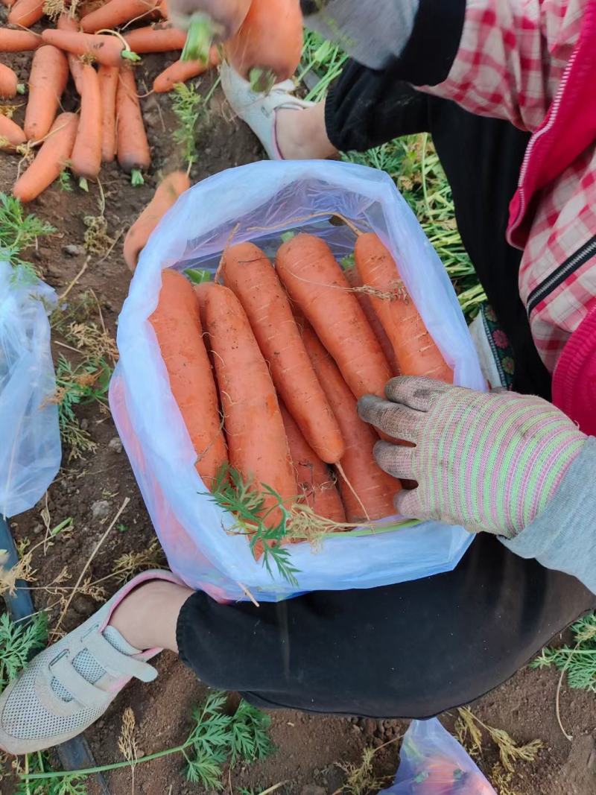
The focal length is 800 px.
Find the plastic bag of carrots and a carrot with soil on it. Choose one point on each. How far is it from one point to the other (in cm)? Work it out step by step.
Plastic bag of carrots: at (281, 378), depth ≈ 74.7 cm
Carrot with soil on it: at (247, 401), depth ≈ 70.6 cm
Gap in the image plane ≈ 3.7 cm
Depth gap = 74.7 - 70.6 = 4.1 cm
Straight-line distance = √(gap in the image plane² + depth gap²) = √(3.7² + 4.1²) = 5.5 cm
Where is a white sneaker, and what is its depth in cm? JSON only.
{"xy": [260, 106], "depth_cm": 93.6}
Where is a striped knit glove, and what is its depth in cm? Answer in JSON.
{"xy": [473, 453], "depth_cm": 59.6}
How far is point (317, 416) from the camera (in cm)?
73.0
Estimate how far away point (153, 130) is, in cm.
100.0
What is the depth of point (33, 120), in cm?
94.3
